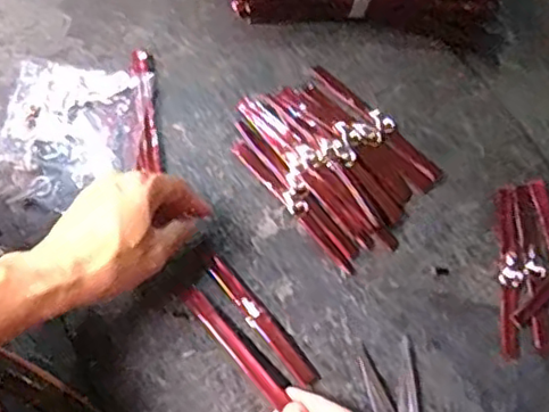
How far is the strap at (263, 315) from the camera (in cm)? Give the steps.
Opposite edges: (210, 260), (314, 383)
True size ≈ 12.8 cm
Apparent size = √((314 - 210)² + (383 - 260)²) = 161 px
Focal length ≈ 700 px
Distance = focal length × true size / apparent size = 700 × 12.8 / 161 = 55.7 cm
